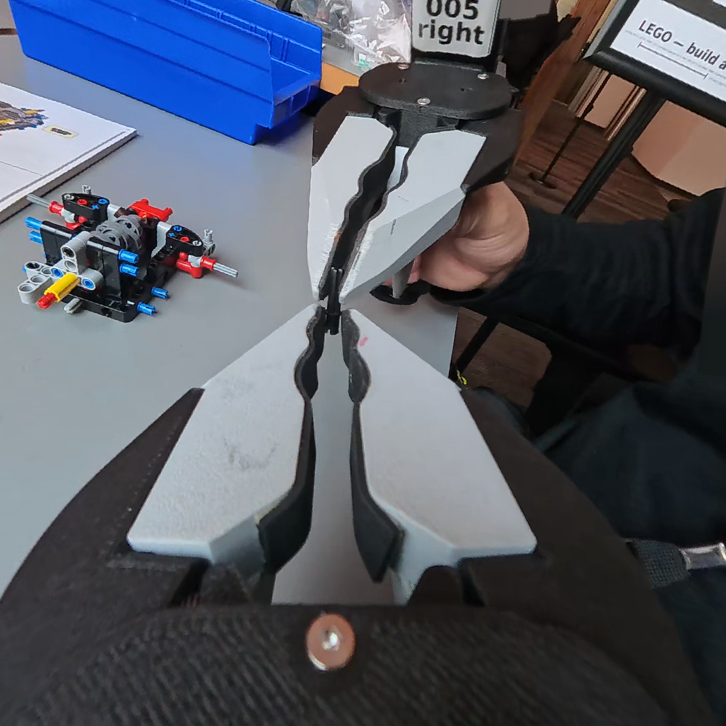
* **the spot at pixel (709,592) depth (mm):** 173
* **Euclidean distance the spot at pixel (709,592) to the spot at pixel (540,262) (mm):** 227
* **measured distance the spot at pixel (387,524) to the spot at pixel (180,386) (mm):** 167
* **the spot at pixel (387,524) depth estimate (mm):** 70
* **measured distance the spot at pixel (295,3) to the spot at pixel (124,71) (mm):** 339
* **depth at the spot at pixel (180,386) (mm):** 205
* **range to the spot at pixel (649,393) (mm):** 271
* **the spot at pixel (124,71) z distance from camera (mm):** 409
